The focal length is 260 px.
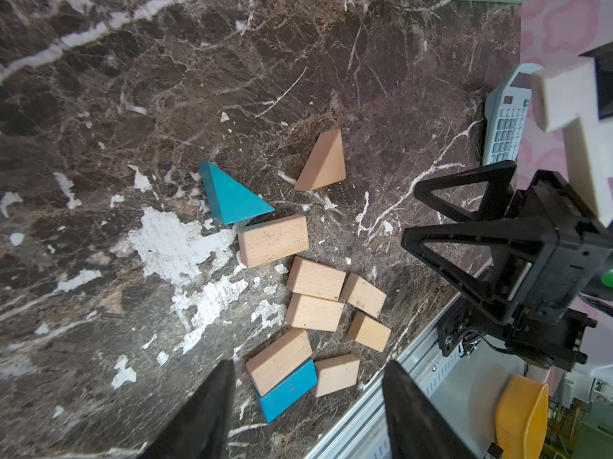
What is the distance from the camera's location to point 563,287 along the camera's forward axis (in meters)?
0.151

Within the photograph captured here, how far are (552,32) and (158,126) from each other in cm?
71.0

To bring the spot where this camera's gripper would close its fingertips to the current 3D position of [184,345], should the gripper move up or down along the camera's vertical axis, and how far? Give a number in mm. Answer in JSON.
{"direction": "down", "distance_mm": 33}

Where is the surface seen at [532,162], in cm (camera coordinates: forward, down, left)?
(57.8, -14.3, -51.4)

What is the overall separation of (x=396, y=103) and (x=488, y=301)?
0.221 metres

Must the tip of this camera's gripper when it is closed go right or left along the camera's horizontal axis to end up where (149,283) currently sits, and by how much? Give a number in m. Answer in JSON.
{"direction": "left", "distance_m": 0.110}

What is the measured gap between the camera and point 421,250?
186mm

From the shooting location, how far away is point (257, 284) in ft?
0.748

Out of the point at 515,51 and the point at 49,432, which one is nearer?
the point at 49,432

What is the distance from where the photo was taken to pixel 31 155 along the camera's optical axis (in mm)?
140

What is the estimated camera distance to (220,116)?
0.191 metres

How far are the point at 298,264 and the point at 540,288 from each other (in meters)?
0.169

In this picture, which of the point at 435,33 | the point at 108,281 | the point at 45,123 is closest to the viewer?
the point at 45,123

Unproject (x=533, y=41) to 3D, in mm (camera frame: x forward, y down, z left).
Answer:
(509, -351, -454)

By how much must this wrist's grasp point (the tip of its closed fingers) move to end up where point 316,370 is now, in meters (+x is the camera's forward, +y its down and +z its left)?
(0.177, 0.089, -0.009)

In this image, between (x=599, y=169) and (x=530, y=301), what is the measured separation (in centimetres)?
8.1

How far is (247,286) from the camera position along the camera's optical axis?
223 millimetres

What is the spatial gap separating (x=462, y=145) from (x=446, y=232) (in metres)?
0.292

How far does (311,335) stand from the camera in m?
0.273

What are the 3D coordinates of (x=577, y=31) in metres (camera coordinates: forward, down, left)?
(0.464, -0.339, -0.494)

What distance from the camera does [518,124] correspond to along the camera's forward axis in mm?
445

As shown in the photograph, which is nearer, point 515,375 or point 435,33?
point 435,33

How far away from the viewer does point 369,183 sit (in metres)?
0.289

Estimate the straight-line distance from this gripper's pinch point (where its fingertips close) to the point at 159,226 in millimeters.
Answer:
143

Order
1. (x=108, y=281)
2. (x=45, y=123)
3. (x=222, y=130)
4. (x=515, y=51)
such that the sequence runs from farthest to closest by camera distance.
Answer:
1. (x=515, y=51)
2. (x=222, y=130)
3. (x=108, y=281)
4. (x=45, y=123)

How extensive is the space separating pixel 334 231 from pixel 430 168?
0.595 feet

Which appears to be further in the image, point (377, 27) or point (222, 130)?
point (377, 27)
